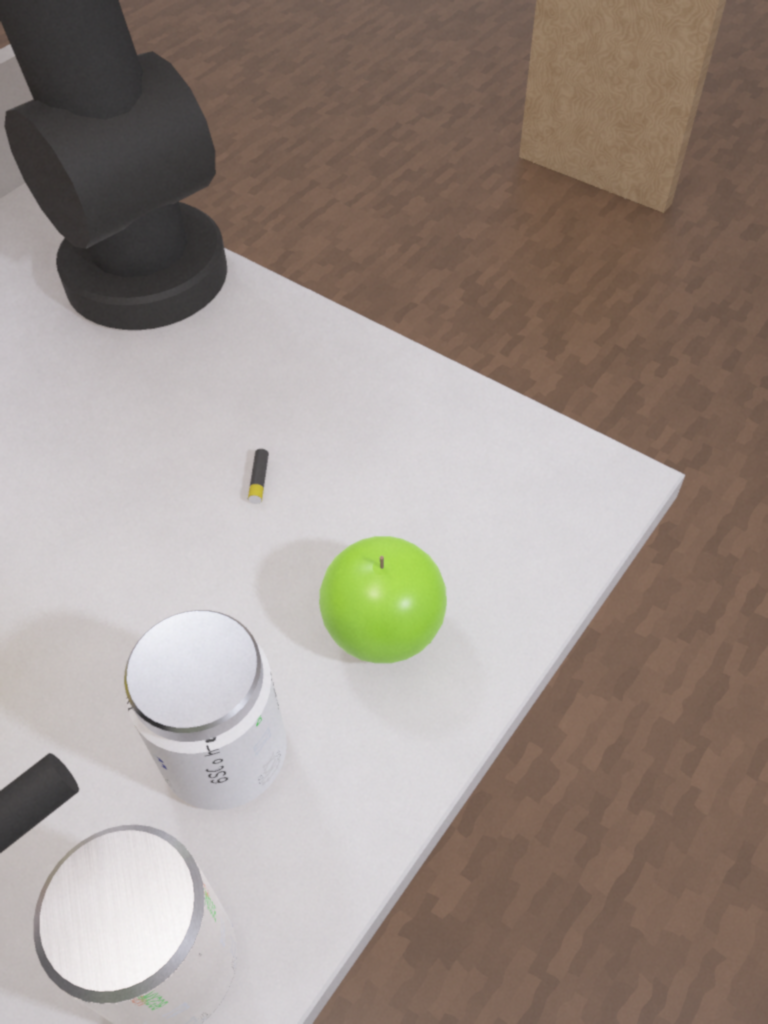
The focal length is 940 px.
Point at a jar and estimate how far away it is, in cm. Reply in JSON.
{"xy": [206, 708], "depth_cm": 46.4}
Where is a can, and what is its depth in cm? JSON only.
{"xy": [135, 929], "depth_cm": 40.3}
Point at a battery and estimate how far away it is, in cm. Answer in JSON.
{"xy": [258, 476], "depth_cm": 67.8}
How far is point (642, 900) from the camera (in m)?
1.08
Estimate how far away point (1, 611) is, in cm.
62.6
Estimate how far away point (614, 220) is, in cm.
182.7
